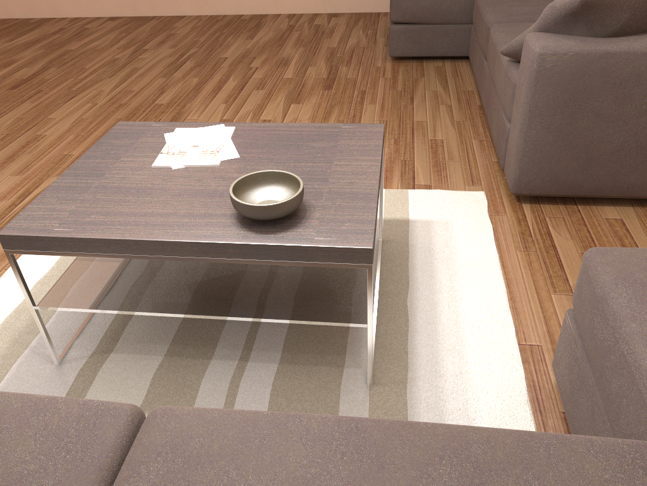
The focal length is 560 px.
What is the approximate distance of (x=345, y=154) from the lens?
1.99 m

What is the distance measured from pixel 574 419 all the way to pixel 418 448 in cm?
78

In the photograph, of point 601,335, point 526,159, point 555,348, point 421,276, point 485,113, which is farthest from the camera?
point 485,113

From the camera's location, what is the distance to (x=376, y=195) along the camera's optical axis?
1.75 meters

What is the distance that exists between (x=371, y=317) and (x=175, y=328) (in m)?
0.83

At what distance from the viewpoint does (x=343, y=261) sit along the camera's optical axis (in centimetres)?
155

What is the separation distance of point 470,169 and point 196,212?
1819 mm

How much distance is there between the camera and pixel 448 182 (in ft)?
9.66

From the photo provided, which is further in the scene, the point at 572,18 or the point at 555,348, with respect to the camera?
the point at 572,18

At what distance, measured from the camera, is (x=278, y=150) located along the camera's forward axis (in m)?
2.05

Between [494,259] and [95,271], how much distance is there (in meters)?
1.57

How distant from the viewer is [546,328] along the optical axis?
202cm

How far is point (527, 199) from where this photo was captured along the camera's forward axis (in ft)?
9.09

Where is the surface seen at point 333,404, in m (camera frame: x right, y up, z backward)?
(0.03, -0.51, -1.77)

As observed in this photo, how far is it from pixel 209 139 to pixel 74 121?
7.31ft

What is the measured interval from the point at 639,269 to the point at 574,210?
1.34 meters

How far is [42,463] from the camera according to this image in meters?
1.01

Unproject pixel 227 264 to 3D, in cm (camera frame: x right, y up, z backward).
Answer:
(-34, -8, -197)

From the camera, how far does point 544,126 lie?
2468mm

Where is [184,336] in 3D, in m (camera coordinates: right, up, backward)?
(-0.51, -0.34, -2.06)

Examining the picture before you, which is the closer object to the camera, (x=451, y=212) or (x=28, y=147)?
(x=451, y=212)

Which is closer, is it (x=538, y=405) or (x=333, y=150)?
(x=538, y=405)

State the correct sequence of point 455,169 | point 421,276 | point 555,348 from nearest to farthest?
1. point 555,348
2. point 421,276
3. point 455,169
